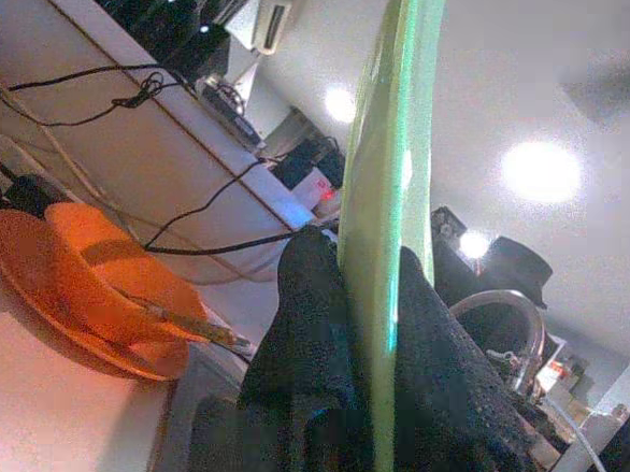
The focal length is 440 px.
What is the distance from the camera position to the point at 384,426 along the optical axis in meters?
0.061

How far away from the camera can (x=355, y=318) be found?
0.229ft

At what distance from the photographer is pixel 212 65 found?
2.027ft

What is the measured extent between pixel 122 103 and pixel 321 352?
1.655 ft

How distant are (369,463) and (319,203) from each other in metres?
0.592

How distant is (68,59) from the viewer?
522mm

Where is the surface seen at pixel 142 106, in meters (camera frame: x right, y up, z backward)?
(-0.216, 0.161, -0.544)

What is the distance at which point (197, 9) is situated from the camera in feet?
1.997

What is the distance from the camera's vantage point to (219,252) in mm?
563

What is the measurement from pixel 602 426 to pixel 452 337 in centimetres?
73.6

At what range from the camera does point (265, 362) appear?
6.3 centimetres

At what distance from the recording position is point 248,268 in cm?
59.6

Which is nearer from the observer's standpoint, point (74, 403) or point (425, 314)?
point (425, 314)

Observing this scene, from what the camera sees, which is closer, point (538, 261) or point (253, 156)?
point (253, 156)

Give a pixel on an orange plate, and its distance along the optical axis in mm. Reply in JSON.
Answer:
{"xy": [86, 291], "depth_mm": 320}

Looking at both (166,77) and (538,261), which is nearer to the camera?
(166,77)

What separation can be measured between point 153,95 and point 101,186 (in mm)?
131

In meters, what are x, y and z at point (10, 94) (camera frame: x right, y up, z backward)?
(-0.358, 0.167, -0.510)
